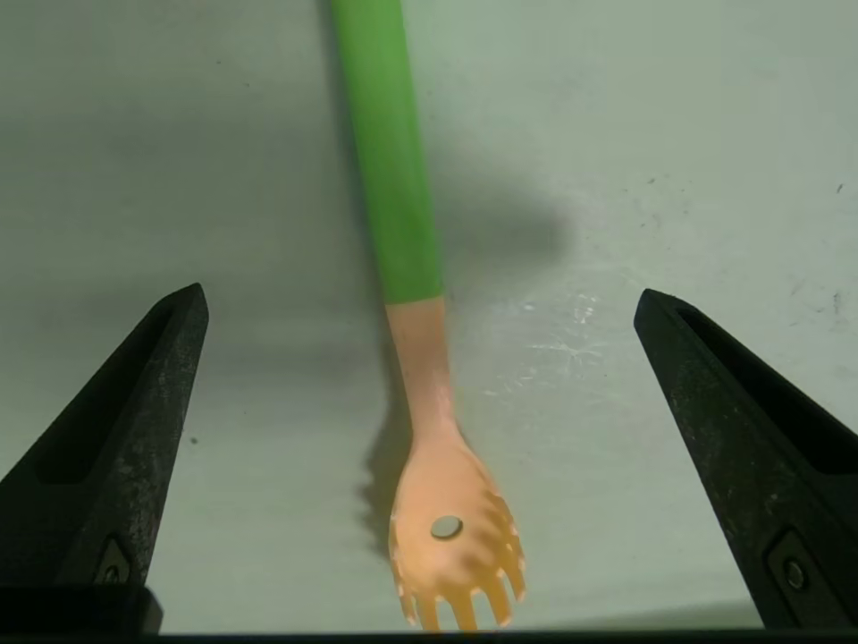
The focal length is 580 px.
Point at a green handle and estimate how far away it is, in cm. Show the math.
Location: (403, 249)
Opposite edges: (357, 153), (420, 142)
Size in the image = sqrt((420 - 357)^2 + (153 - 142)^2) = 64 px
Actual size: about 1.4 cm
Depth = focal length * actual size / size in the image = 580 * 1.4 / 64 = 12.7 cm
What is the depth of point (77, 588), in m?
0.063
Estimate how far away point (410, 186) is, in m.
0.128
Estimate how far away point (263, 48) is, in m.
0.128
